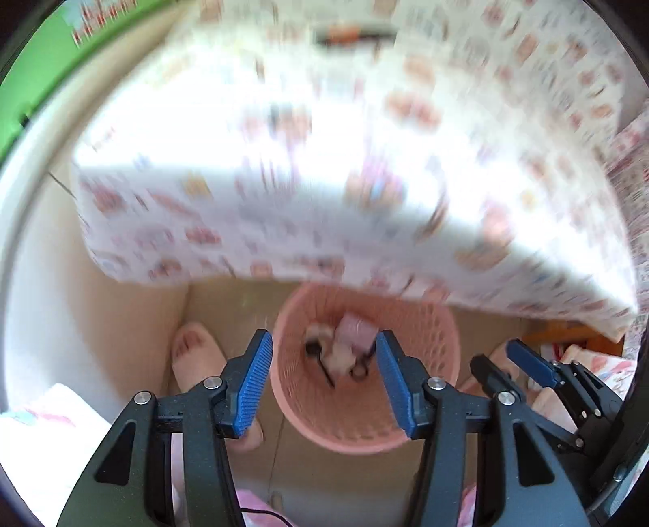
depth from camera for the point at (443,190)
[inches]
3.5 in or so.

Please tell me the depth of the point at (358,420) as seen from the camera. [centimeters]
32.2 cm, roughly.

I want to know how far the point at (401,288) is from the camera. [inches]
7.8 in from the camera.

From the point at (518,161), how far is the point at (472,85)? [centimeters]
They're about 8.3 cm apart.

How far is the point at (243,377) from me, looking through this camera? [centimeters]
About 8.2 cm.

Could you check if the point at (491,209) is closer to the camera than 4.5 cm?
nope

